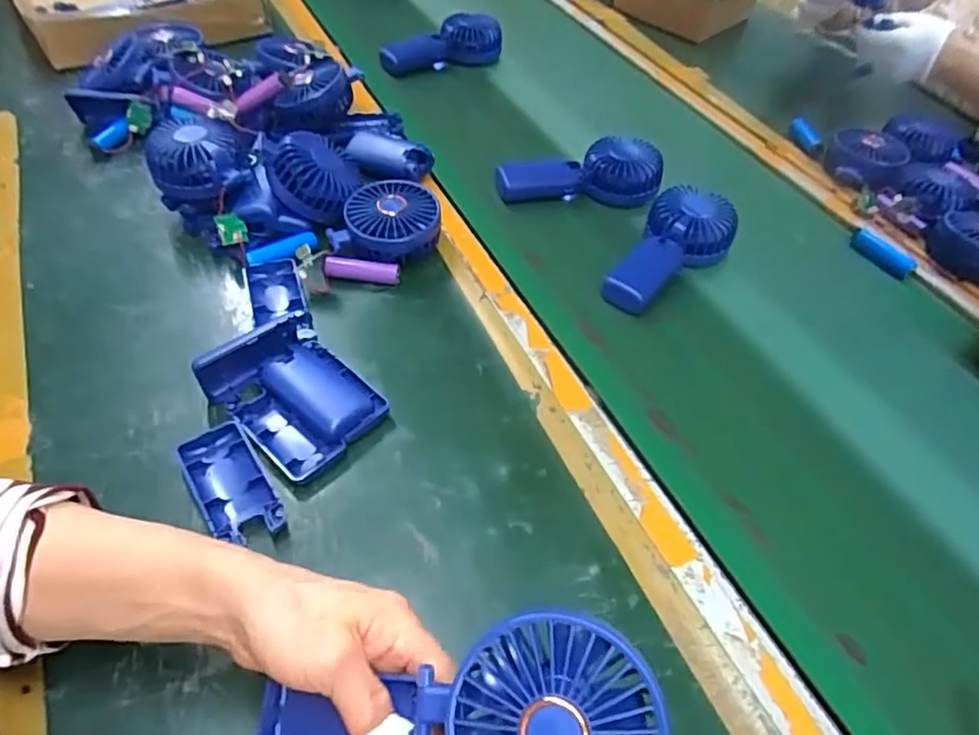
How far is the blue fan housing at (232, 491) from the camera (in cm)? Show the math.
Edge pixels: (217, 426), (273, 537)
Actual span ≈ 8.3 cm
Span in pixels = √((273 − 217)² + (537 − 426)²) = 124 px
Focal length ≈ 630 px
Depth = focal length × actual span / span in pixels = 630 × 8.3 / 124 = 42.2 cm
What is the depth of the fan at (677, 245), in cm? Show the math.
Edge pixels: (712, 191), (632, 314)
Actual span ≈ 14.0 cm
Span in pixels = √((712 − 632)² + (314 − 191)²) = 147 px
Depth = focal length × actual span / span in pixels = 630 × 14.0 / 147 = 60.0 cm
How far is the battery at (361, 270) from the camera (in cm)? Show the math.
Edge pixels: (323, 266), (399, 275)
Actual span ≈ 6.8 cm
Span in pixels = √((399 − 323)² + (275 − 266)²) = 77 px
Depth = focal length × actual span / span in pixels = 630 × 6.8 / 77 = 55.6 cm
